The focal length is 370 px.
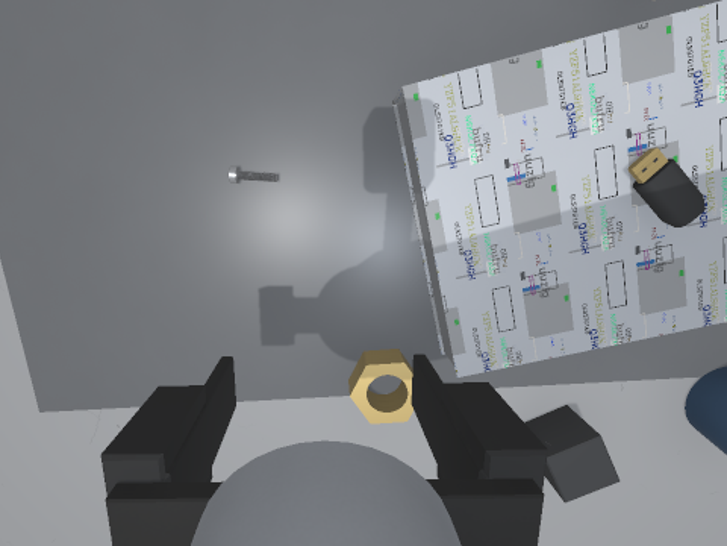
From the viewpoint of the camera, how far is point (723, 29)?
0.618 ft

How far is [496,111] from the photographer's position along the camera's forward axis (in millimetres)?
186

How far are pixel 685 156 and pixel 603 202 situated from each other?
0.041 m

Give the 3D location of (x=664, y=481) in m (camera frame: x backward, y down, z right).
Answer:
(-0.279, 0.141, 0.200)

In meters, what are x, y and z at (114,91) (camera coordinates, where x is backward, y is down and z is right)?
(-0.195, -0.102, -0.141)

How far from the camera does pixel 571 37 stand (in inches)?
8.36

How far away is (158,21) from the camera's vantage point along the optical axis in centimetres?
19.0

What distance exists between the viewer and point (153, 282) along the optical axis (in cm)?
21.9

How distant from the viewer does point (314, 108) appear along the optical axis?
0.207 m

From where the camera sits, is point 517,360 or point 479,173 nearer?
point 479,173

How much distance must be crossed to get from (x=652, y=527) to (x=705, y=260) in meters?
0.200

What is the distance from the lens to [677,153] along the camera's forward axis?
0.198 metres

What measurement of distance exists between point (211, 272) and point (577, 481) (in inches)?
9.78

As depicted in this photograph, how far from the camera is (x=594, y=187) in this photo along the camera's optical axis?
7.81 inches

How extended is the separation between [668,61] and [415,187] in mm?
123

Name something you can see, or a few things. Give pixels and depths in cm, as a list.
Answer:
- plug (667, 188): 19.1 cm
- nut (382, 404): 23.6 cm
- cube (573, 454): 22.9 cm
- book (573, 203): 19.9 cm
- bolt (249, 176): 20.5 cm
